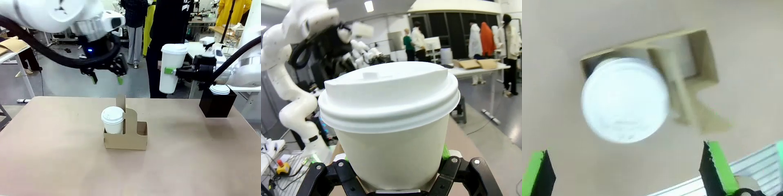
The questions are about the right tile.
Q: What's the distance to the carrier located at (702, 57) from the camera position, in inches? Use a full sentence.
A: The distance from the camera to the carrier located at (702, 57) is 17.5 in.
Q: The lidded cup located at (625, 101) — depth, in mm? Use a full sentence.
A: Along the camera's viewing axis, the lidded cup located at (625, 101) is 259 mm out.
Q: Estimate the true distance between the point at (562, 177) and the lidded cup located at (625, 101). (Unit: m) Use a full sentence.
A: The Euclidean distance from the point at (562, 177) to the lidded cup located at (625, 101) measures 0.269 m.
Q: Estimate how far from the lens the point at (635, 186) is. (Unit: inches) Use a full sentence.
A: The camera is separated from the point at (635, 186) by 18.9 in.
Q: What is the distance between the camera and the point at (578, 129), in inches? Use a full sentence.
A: The point at (578, 129) lies at roughly 17.1 in from the camera.
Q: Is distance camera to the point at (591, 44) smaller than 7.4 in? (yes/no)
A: no
